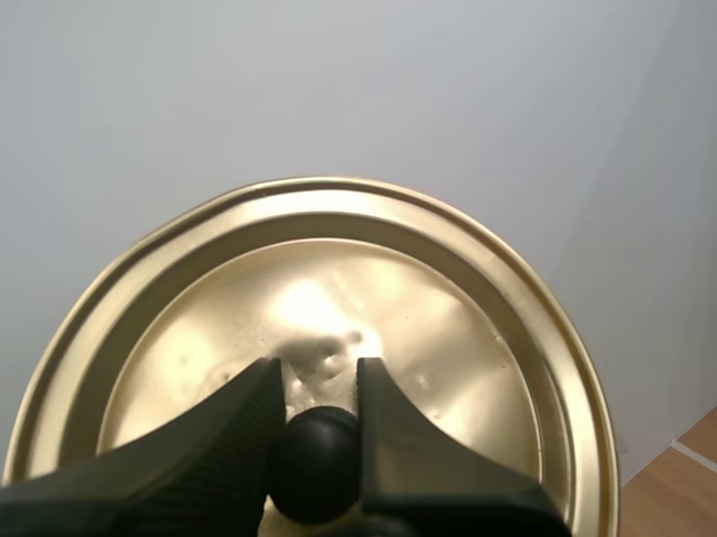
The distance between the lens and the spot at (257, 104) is 32.9 centimeters.
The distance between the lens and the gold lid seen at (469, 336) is 14.3 centimeters.
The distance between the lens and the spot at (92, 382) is 12.8 centimeters.
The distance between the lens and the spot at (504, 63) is 40.3 centimeters.
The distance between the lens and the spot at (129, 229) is 31.0 centimeters.
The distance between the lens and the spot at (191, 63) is 30.8 centimeters.
